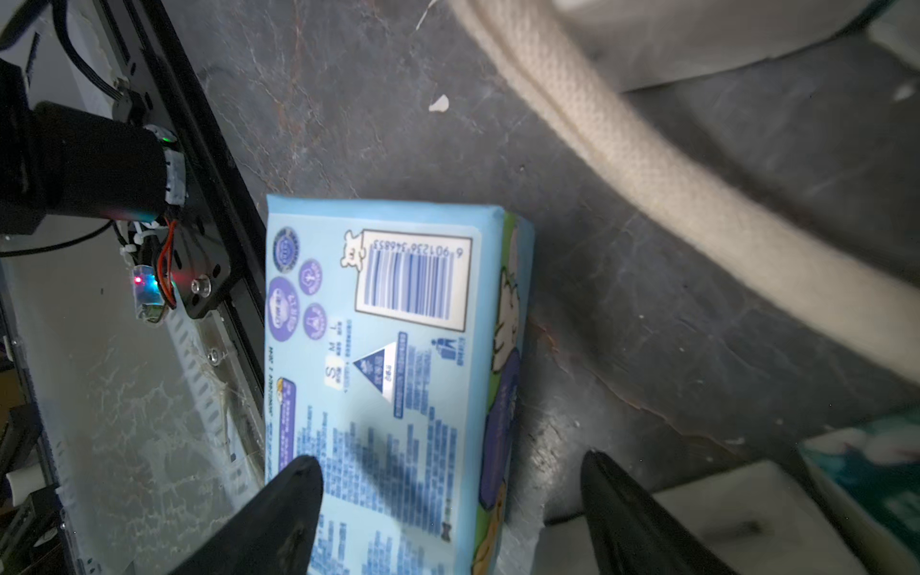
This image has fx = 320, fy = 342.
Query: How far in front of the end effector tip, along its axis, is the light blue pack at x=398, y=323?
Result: 0.8 in
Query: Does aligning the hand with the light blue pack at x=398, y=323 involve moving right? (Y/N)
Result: N
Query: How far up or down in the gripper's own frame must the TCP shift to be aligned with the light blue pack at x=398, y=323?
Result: 1.4 in up
